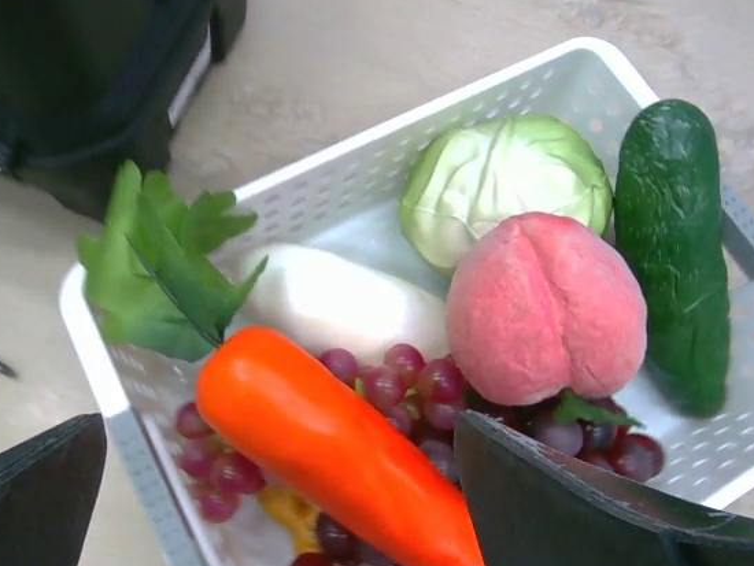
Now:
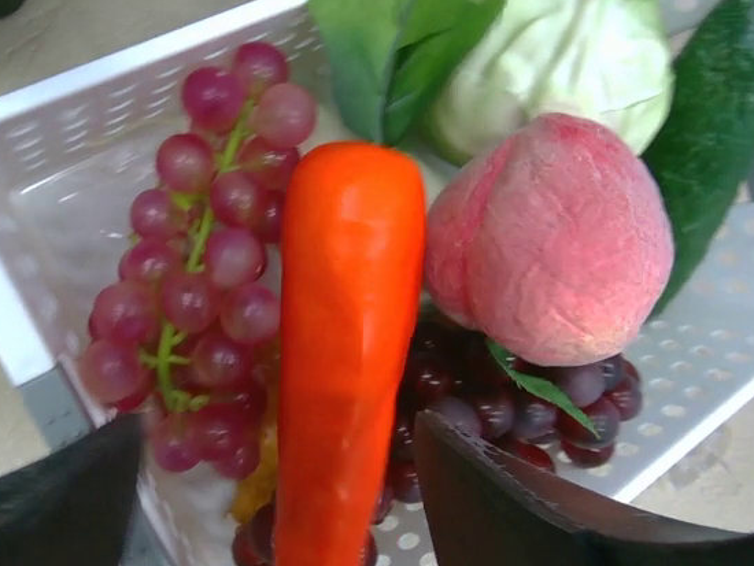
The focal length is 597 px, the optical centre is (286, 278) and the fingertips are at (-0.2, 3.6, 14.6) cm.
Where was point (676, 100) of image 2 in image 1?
[623, 204]
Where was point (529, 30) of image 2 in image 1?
[458, 173]
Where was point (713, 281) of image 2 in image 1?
out of view
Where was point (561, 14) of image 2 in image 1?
[478, 158]
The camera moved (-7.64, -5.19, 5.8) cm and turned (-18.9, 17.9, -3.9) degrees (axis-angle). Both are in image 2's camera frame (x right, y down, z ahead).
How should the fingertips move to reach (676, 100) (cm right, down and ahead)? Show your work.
Match in image 1: (623, 204)
Lens distortion: small
Without the rotation = (623, 204) rotated by (18.9, -17.9, 3.9) degrees = (436, 26)
Disparity in x = 436 − 676 = -240 px
Pixels from centre = 436 − 286 = 150 px
Depth = (focal length × move right − pixels from centre × move ahead) ÷ disparity = (597 × (-7.64) − 150 × 5.8) ÷ (-240) = (-4561.08 − 870) ÷ (-240) = -5431.08 ÷ (-240) = 22.6 cm
Right of the camera ≈ 15.0 cm
Down from the camera ≈ -6.8 cm
From the fingertips = (right, down, depth) − fingertips = (15.0, -6.8, 22.6) − (-0.2, 3.6, 14.6) = (15.2, -10.4, 8.0) cm
Between the fingers? no
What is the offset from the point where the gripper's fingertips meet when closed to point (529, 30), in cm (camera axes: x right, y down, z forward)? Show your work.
Match in image 1: (458, 173)
Lens distortion: small
Without the rotation = (458, 173) rotated by (18.9, -17.9, 3.9) degrees = (288, -35)
Disparity in x = 288 − 529 = -241 px
Pixels from centre = 288 − 286 = 2 px
Depth = (focal length × move right − pixels from centre × move ahead) ÷ disparity = (597 × (-7.64) − 2 × 5.8) ÷ (-241) = (-4561.08 − 11.6) ÷ (-241) = -4572.68 ÷ (-241) = 19.0 cm
Right of the camera = (x − centre x) × depth ÷ focal length = (529 − 286) × 19.0 ÷ 597 = 7.7 cm
Down from the camera = (y − centre y) × depth ÷ focal length = (30 − 278) × 19.0 ÷ 597 = -7.9 cm
From the fingertips = (right, down, depth) − fingertips = (7.7, -7.9, 19.0) − (-0.2, 3.6, 14.6) = (7.9, -11.5, 4.4) cm
Between the fingers? no
